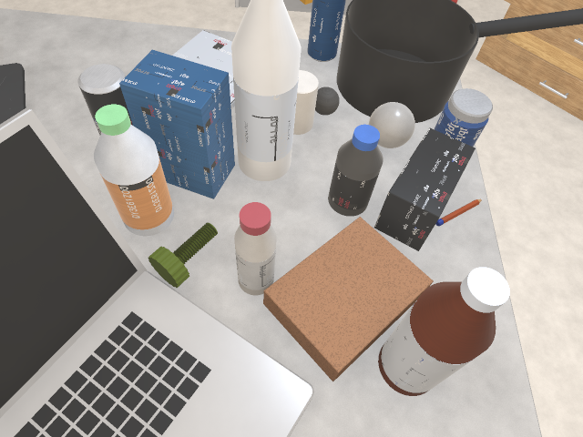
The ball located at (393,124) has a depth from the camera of 60 cm.
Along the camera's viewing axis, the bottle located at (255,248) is 42 cm out.
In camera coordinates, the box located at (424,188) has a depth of 51 cm.
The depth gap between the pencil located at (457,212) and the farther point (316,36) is 14 cm.
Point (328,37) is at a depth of 72 cm.
